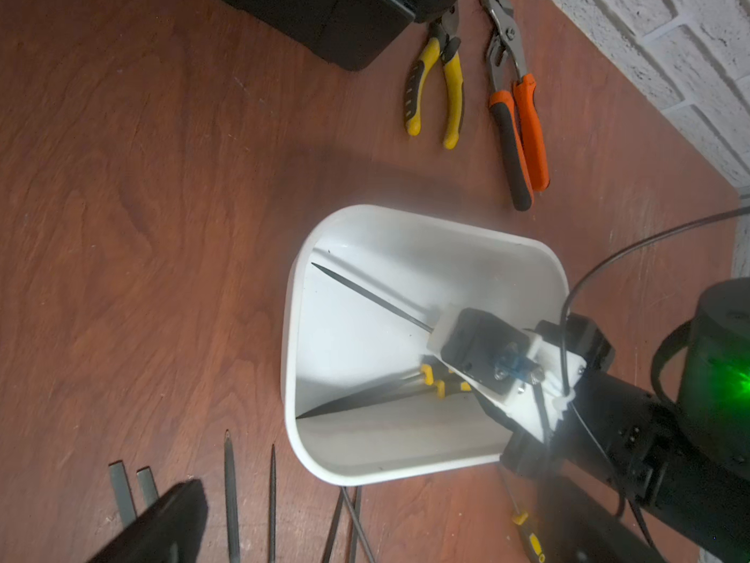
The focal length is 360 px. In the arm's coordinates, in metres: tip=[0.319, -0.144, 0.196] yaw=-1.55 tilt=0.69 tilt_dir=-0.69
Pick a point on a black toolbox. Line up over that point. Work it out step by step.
Black toolbox: at (341, 2)
Going straight down, the gripper lands at: (251, 371)
Gap right in the picture ~ 0.038 m
Gap up in the picture ~ 0.213 m
Picture right, in the arm's axes = (cos(yaw), sin(yaw)) = (cos(-1.55), sin(-1.55)) = (0.021, -1.000)
Picture up, in the arm's axes = (-sin(yaw), cos(yaw)) = (1.000, 0.021)
Move = gap right * picture right + gap up * picture up = 0.038 * (0.021, -1.000) + 0.213 * (1.000, 0.021) = (0.214, -0.034) m
Target = tip + move = (0.319, -0.144) + (0.214, -0.034) = (0.533, -0.178) m
Distance to move = sqrt(0.214**2 + (-0.034)**2) = 0.217 m
Lined up to begin with (within 0.02 m)? 0.217 >= 0.02, so no
